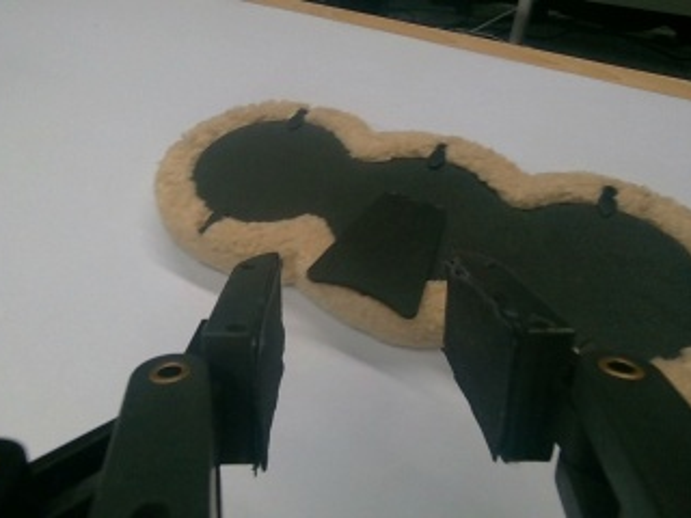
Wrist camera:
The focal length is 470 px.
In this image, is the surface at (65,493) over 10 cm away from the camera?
no
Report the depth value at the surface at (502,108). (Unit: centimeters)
Maybe 34.7 cm.
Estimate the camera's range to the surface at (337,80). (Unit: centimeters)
The surface at (337,80) sits about 37.5 cm away.
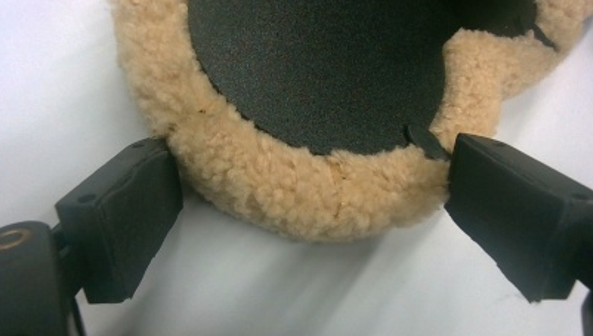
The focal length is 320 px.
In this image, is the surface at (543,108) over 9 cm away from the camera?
yes
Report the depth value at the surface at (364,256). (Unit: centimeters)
Maybe 11.5 cm.
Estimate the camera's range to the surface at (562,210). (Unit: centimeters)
The surface at (562,210) sits about 6.2 cm away.
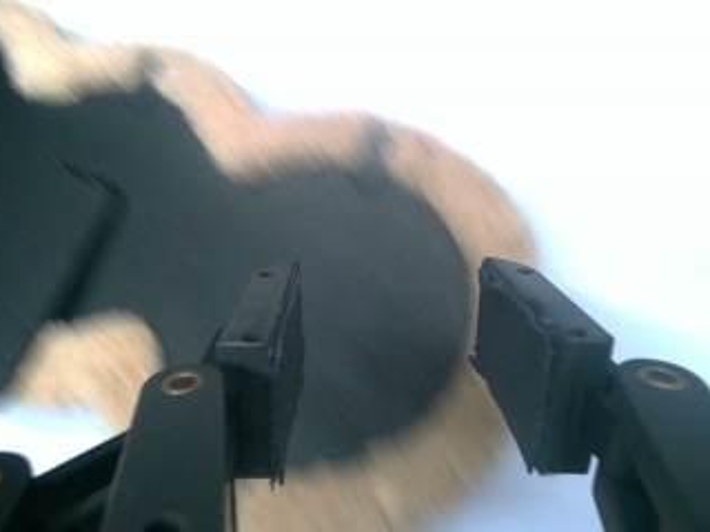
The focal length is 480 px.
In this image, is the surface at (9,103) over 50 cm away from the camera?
no
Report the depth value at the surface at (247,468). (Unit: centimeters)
Maybe 7.4 cm.
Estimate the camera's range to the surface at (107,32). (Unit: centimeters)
The surface at (107,32) sits about 23.7 cm away.
